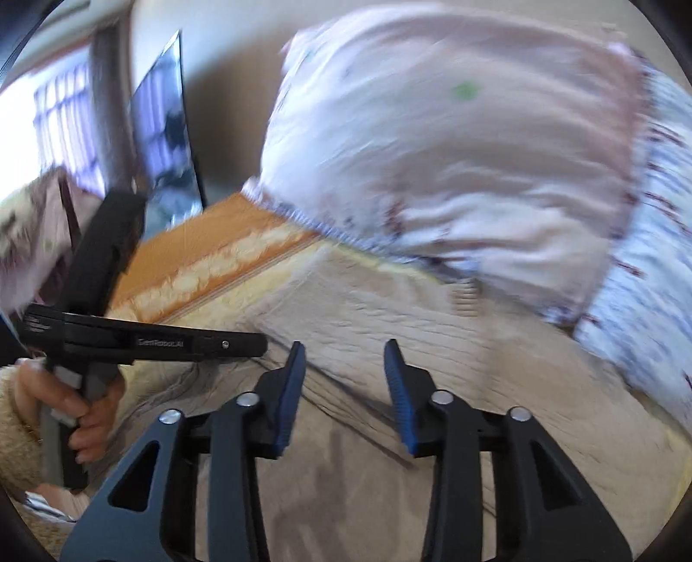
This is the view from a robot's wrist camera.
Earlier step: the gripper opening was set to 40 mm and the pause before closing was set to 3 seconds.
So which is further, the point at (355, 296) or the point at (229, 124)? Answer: point at (229, 124)
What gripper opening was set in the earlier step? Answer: The gripper opening was set to 40 mm.
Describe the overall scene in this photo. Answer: A beige knitted garment is spread out on a bed, with a large pale pillow and a blue-and-white patterned one behind it. Gripper jaws reach in from the bottom, and a hand holds another black gripper device on the left. A dark flat screen and a bright curtained window are in the background.
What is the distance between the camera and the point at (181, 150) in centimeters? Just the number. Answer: 61.6
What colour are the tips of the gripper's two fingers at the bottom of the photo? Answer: The gripper's fingertips are dark blue.
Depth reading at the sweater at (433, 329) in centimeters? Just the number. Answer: 22.6
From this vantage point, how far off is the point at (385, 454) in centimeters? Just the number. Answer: 14.6
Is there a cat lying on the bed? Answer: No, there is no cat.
